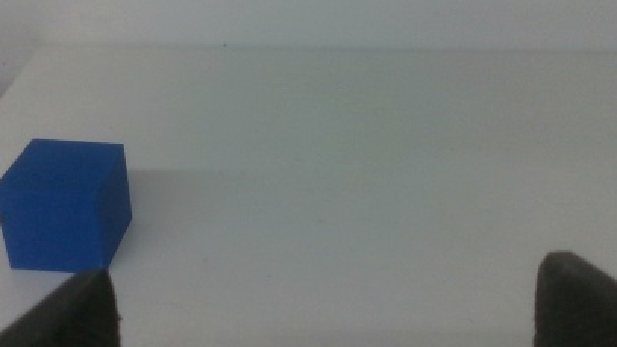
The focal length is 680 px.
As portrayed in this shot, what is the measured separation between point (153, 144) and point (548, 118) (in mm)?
296

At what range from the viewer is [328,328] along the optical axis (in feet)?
1.102

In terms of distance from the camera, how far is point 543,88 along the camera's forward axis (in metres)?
0.567

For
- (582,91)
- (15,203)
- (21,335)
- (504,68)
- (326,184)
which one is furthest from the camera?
(504,68)

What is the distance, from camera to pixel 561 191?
0.437m

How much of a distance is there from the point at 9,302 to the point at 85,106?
0.218 m

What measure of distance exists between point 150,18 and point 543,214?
38.6 cm

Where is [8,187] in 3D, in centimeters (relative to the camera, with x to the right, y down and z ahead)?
(-14.9, 0.7, 34.5)

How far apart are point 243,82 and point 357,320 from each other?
285 mm

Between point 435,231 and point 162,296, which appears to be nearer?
point 162,296

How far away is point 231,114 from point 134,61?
0.449ft

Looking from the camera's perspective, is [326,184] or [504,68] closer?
[326,184]

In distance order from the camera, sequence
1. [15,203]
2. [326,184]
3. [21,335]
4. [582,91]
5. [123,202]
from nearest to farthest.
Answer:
[21,335] < [15,203] < [123,202] < [326,184] < [582,91]

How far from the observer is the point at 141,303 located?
0.351 meters

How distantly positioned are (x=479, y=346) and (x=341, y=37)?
366mm

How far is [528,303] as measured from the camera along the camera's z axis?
351 millimetres

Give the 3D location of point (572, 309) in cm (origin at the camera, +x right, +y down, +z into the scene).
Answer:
(4.0, 2.0, 10.4)

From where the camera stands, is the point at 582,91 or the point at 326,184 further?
the point at 582,91

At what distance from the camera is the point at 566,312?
107mm

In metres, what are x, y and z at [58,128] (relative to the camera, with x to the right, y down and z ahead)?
(-0.182, -0.033, 0.504)

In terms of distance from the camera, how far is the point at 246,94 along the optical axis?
0.555 meters

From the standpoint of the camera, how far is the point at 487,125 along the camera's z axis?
1.680 feet

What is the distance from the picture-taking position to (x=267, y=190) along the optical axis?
43.8 centimetres
